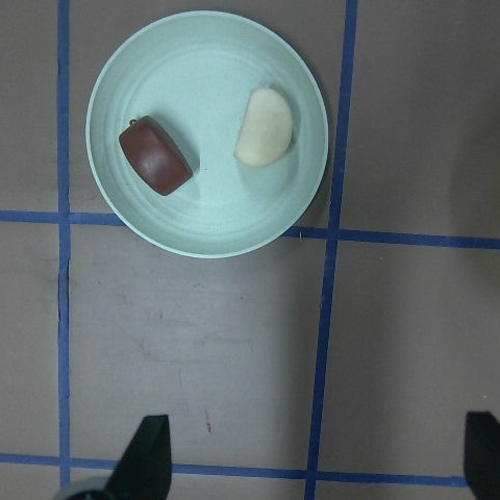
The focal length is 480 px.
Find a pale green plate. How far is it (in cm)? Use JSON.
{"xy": [189, 70], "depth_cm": 41.2}
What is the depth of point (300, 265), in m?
0.444
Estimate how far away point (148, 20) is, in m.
0.409
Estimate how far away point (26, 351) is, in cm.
45.4
